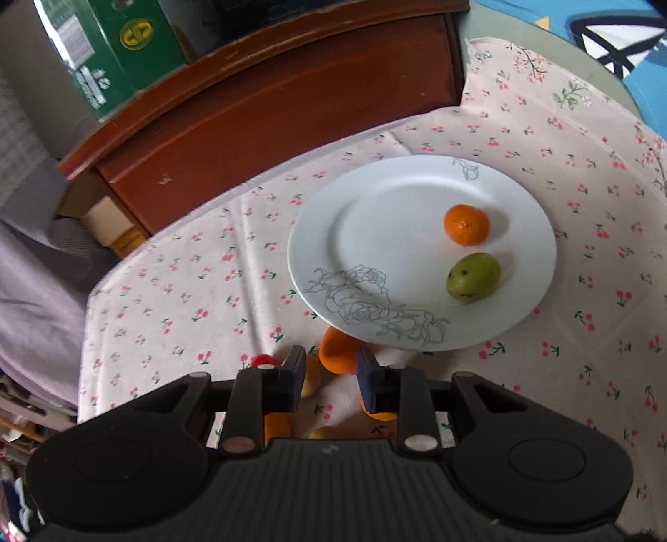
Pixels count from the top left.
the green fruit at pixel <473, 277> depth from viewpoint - 176mm
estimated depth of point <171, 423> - 59mm
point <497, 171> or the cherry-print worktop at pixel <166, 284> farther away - the cherry-print worktop at pixel <166, 284>
